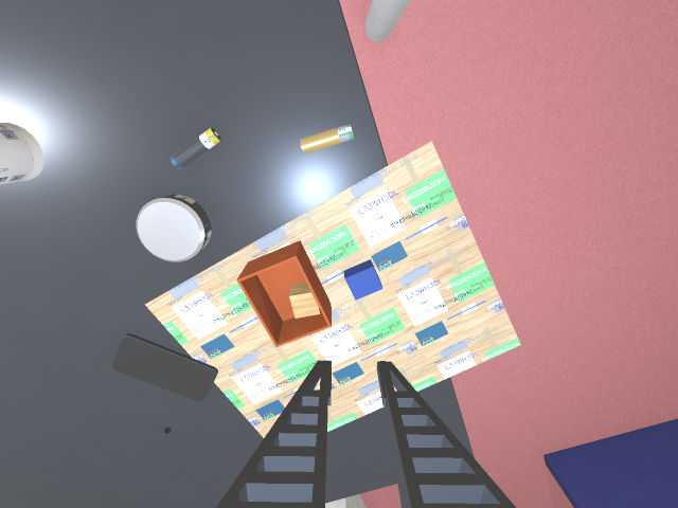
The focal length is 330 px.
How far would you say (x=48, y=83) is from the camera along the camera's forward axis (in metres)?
0.38

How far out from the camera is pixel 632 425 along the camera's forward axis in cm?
169.3

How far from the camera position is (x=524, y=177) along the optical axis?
4.042 feet

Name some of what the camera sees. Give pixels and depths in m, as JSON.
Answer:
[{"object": "can", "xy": [174, 228], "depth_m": 0.412}, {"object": "block", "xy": [303, 301], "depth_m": 0.447}, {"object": "battery", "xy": [326, 139], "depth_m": 0.396}, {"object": "bin", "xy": [277, 291], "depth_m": 0.481}, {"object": "phone", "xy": [163, 367], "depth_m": 0.516}]

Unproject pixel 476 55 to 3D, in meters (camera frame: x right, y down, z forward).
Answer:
(0.457, -0.662, 1.087)

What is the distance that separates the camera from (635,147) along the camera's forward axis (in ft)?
3.96

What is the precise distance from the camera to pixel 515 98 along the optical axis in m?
1.14

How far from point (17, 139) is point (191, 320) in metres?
0.30

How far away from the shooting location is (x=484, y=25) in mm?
1059

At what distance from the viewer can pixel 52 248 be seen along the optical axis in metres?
0.45

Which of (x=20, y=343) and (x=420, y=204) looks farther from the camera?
(x=20, y=343)

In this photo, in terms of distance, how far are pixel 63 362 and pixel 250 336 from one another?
0.30 m

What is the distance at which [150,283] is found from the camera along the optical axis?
47.5cm

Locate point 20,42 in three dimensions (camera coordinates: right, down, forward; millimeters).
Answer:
(-359, -239, 368)

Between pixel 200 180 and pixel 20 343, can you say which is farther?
pixel 20 343

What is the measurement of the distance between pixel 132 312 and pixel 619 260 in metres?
1.72

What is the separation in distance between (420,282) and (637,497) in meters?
1.88

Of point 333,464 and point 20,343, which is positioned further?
point 333,464
